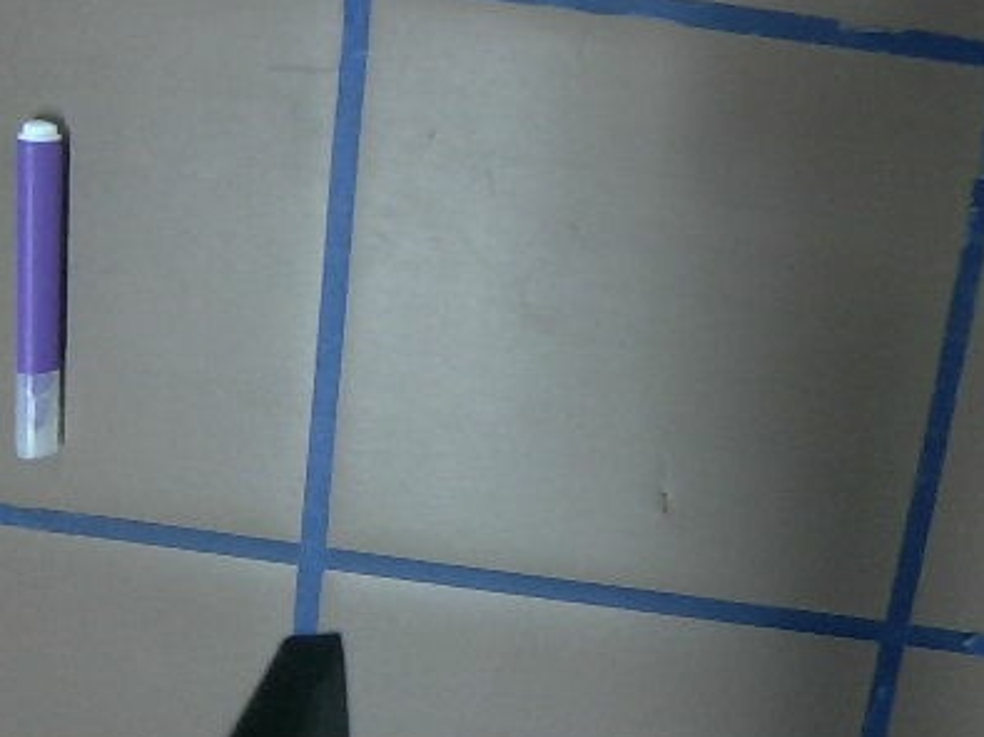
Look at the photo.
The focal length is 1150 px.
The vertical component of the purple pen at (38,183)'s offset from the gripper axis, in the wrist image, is 5 centimeters up.
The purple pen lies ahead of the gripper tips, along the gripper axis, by 27 centimeters.
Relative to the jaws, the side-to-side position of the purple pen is 22 centimeters left.
